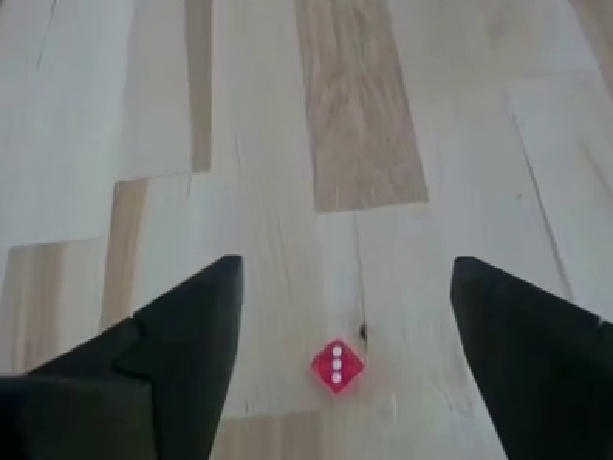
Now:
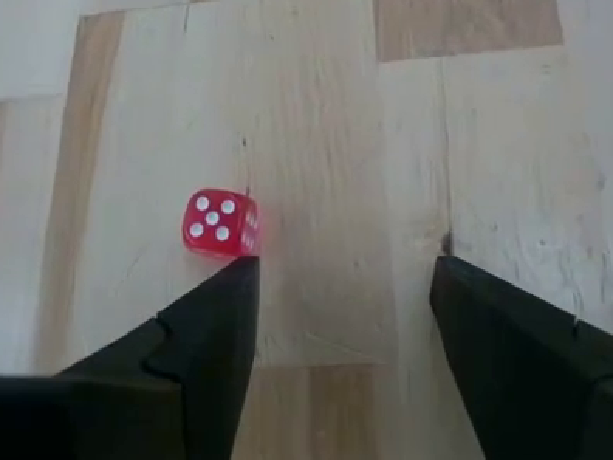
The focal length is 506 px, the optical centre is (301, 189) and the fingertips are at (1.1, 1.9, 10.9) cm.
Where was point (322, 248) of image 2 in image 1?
[286, 336]
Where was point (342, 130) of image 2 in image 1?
[295, 261]
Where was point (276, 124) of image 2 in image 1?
[253, 258]
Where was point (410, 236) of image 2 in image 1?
[340, 323]
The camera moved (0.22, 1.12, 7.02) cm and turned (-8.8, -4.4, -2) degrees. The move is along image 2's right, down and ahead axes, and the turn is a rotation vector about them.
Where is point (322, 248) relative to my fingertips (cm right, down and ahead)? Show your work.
Match in image 1: (286, 336)
Lens distortion: small
Corrected for the turn = (286, 336) rotated by (8.8, 4.4, 2) degrees = (321, 255)
Shift in y = 255 - 248 = 7 px, too small to triangulate
Depth ≈ 11.2 cm
Right of the camera = (x - centre x) * depth / focal length = (322 - 301) * 11.2 / 506 = 0.5 cm
Down from the camera = (y - centre y) * depth / focal length = (248 - 189) * 11.2 / 506 = 1.3 cm
Offset = (right, down, depth) - fingertips = (0.5, 1.3, 11.2) - (1.1, 1.9, 10.9) = (-0.6, -0.6, 0.3) cm
If I closed now, would that point be between the fingertips? yes
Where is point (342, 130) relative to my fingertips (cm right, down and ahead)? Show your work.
Match in image 1: (295, 261)
Lens distortion: small
Corrected for the turn = (295, 261) rotated by (8.8, 4.4, 2) degrees = (333, 183)
Shift in y = 183 - 130 = 53 px
Pixels from centre = 183 - 189 = -6 px
Depth = (focal length * move down - pixels from centre * move ahead) / shift = (506 * 1.12 - (-6) * 7.02) / 53 = (566.72 - (-42.12)) / 53 = 608.84 / 53 = 11.5 cm
Right of the camera = (x - centre x) * depth / focal length = (342 - 301) * 11.5 / 506 = 0.9 cm
Down from the camera = (y - centre y) * depth / focal length = (130 - 189) * 11.5 / 506 = -1.3 cm
Offset = (right, down, depth) - fingertips = (0.9, -1.3, 11.5) - (1.1, 1.9, 10.9) = (-0.2, -3.2, 0.6) cm
If I closed now, would that point be between the fingertips? no
